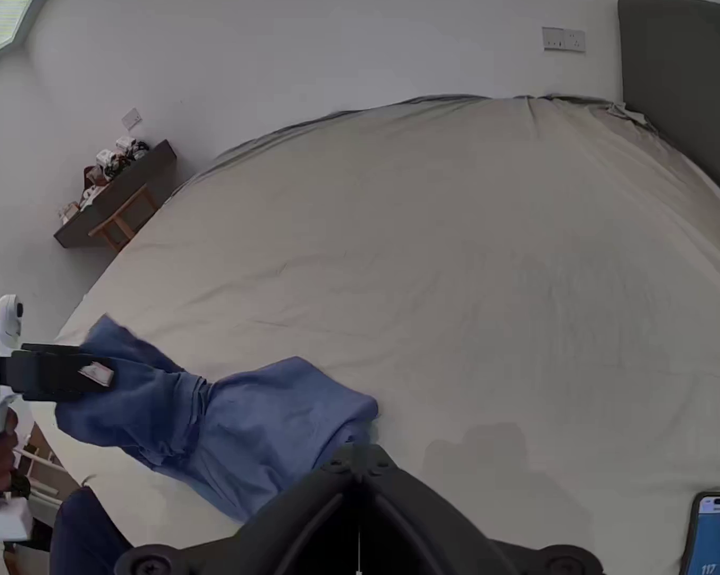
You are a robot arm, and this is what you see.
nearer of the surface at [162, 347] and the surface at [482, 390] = surface at [482, 390]
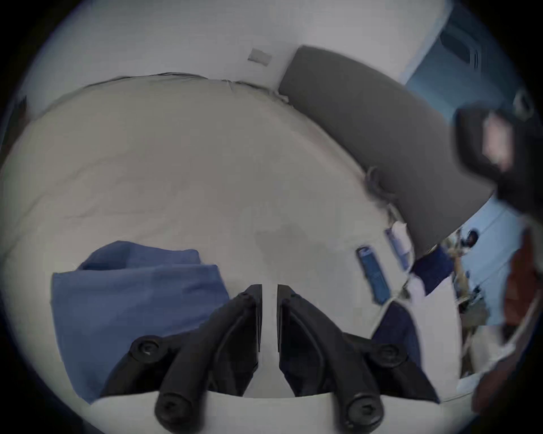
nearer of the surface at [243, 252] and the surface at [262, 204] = surface at [243, 252]
